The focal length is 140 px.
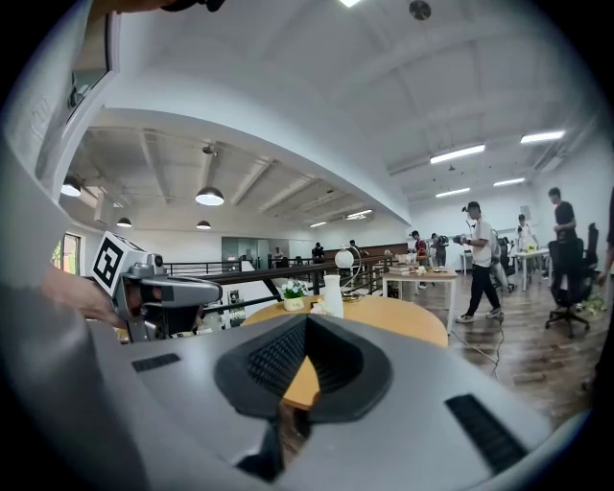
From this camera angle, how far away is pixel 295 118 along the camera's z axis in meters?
1.357

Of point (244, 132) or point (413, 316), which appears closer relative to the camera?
point (413, 316)

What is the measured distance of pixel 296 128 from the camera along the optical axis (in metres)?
1.344

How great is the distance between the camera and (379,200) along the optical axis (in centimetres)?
261.7

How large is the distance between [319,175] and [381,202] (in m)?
1.690

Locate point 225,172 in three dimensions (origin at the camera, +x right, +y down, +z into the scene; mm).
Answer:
(-2247, -2008, 3469)

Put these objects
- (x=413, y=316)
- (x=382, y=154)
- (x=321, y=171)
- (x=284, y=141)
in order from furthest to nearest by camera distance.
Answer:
(x=382, y=154)
(x=321, y=171)
(x=284, y=141)
(x=413, y=316)

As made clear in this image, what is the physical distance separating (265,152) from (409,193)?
205.89 inches

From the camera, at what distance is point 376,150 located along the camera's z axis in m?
2.850

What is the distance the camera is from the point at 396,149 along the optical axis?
2.723 m

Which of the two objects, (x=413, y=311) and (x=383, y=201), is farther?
(x=383, y=201)

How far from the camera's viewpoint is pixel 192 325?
0.512 feet

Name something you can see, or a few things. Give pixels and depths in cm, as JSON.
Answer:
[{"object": "vase", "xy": [333, 295], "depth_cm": 58.6}]

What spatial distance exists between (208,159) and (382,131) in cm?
374.9

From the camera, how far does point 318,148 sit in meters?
1.528

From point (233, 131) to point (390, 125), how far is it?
9.403ft

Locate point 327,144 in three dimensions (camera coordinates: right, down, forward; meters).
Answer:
(0.275, -1.321, 1.676)

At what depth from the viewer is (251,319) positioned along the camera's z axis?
2.198 ft
